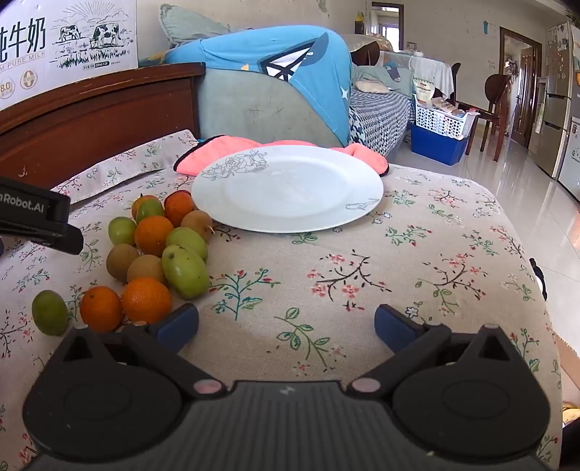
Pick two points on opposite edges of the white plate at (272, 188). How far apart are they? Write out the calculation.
Physical span ≈ 19.8 cm
Opposite edges: (191, 189), (383, 189)
Apparent span = 383 - 191 = 192 px
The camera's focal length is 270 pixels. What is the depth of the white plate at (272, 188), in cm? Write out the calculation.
Distance from the camera = focal length × physical span / apparent span = 270 × 19.8 / 192 = 27.8 cm
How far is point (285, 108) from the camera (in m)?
0.440
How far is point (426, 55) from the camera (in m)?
3.160
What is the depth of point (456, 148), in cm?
138.8
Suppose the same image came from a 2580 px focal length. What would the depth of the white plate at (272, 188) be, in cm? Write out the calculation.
Distance from the camera = focal length × physical span / apparent span = 2580 × 19.8 / 192 = 266.1 cm
